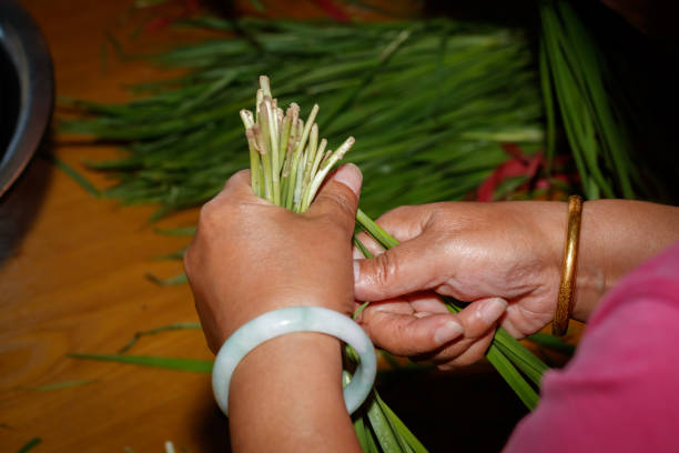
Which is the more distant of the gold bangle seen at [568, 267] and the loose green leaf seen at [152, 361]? the loose green leaf
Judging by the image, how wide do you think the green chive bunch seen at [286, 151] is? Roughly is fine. about 5 centimeters
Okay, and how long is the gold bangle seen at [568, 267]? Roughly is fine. about 7 centimeters
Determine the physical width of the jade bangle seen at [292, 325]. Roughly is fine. about 6 centimeters
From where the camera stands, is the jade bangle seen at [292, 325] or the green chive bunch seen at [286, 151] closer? the jade bangle
